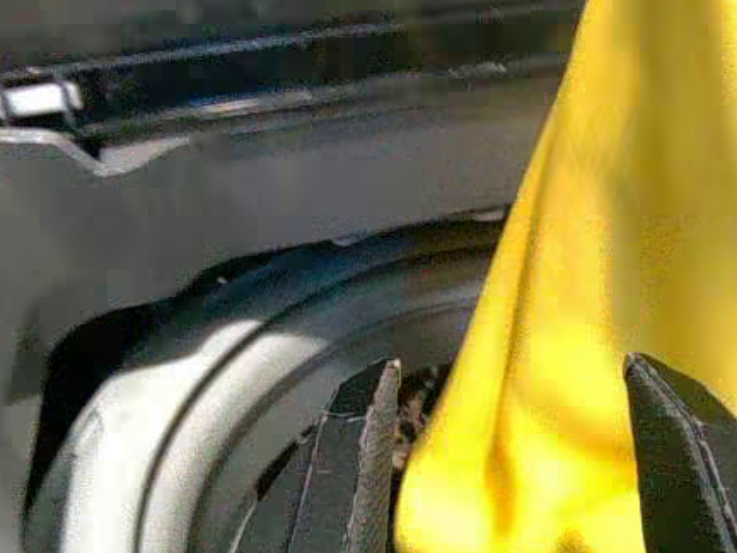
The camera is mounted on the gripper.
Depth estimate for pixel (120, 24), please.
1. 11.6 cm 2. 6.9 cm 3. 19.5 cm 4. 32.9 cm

4

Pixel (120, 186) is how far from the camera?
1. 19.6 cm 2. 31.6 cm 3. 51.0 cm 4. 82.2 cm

2

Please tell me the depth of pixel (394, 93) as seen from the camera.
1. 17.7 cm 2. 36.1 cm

2

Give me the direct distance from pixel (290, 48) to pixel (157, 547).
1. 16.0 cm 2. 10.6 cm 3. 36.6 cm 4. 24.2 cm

4

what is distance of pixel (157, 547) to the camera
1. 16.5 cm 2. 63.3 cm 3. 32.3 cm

3

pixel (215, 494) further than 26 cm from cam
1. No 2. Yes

2

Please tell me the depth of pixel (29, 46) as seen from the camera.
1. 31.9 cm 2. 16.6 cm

1

